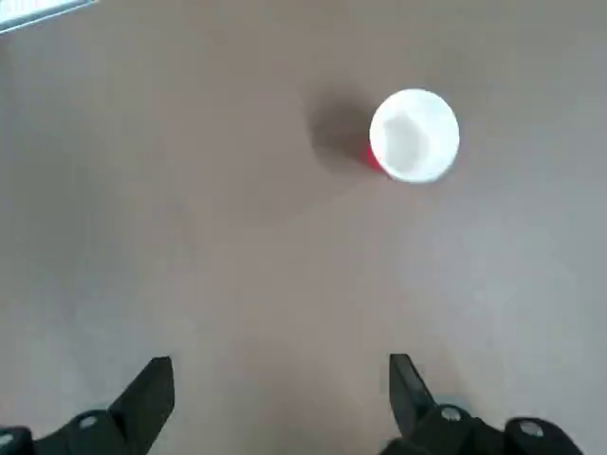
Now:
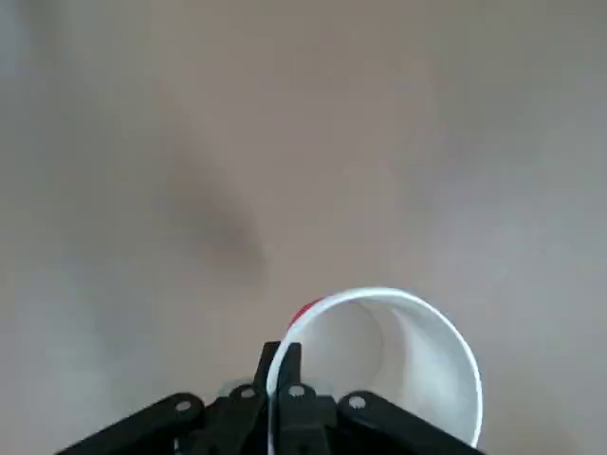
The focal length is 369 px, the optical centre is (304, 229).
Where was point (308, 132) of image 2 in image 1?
[203, 137]
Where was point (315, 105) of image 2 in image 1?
[207, 116]
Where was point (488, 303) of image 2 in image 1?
[360, 272]
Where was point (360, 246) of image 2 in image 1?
[250, 228]
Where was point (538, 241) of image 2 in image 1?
[397, 217]
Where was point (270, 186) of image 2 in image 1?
[174, 181]
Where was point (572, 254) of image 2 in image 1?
[426, 227]
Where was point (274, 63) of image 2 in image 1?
[173, 85]
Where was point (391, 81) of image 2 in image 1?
[266, 93]
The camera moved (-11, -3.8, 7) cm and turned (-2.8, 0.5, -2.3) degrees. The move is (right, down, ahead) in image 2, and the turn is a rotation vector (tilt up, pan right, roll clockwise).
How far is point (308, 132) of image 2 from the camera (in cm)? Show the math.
Match in image 1: (203, 137)
Lens distortion: small
Without the rotation = (203, 137) rotated by (2.8, -0.5, 2.3) degrees = (202, 113)
Disparity in x = 202 − 308 = -106 px
Pixels from centre = 202 − 304 = -102 px
Depth = (focal length × move right − pixels from centre × move ahead) ÷ disparity = (369 × (-11) − (-102) × 7) ÷ (-106) = (-4059 − (-714)) ÷ (-106) = -3345 ÷ (-106) = 31.6 cm
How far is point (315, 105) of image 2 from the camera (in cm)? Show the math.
Match in image 1: (207, 116)
Lens distortion: small
Without the rotation = (207, 116) rotated by (2.8, -0.5, 2.3) degrees = (207, 92)
Disparity in x = 207 − 315 = -108 px
Pixels from centre = 207 − 304 = -97 px
Depth = (focal length × move right − pixels from centre × move ahead) ÷ disparity = (369 × (-11) − (-97) × 7) ÷ (-108) = (-4059 − (-679)) ÷ (-108) = -3380 ÷ (-108) = 31.3 cm
